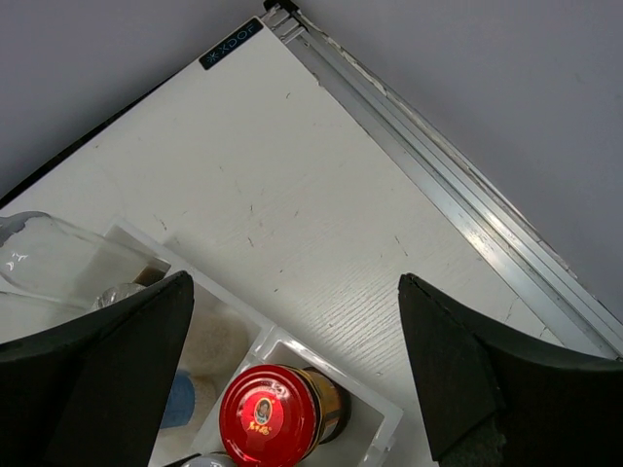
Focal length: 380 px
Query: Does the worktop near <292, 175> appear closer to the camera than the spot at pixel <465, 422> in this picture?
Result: nope
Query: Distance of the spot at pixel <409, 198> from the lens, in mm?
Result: About 408 millimeters.
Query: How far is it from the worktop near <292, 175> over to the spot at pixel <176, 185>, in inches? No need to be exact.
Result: Approximately 7 inches.
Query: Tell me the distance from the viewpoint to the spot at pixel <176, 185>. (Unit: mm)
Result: Close to 515 millimeters.
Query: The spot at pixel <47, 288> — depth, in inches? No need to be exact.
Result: I'd say 12 inches.
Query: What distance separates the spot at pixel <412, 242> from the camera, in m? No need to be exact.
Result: Around 0.39 meters.
